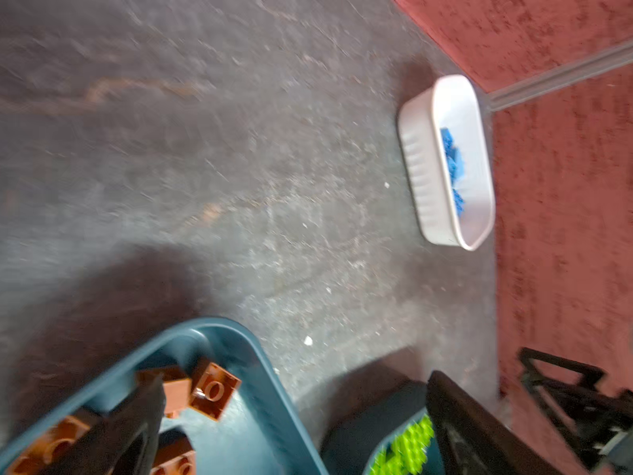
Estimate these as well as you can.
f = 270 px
What distance is the point at (x=269, y=395) from the camera at? Roughly is fine. Reply in plain English.
Answer: 0.21 metres.
What distance is the point at (x=514, y=152) from the camera at? Roughly is fine. Reply in plain English.
Answer: 0.75 metres.
What distance is the point at (x=266, y=123) from the camera at? Roughly is fine. Reply in plain English.
Answer: 0.27 metres.
What distance is the point at (x=112, y=295) from the camera at? Roughly is fine. Reply in plain English.
Answer: 0.18 metres.
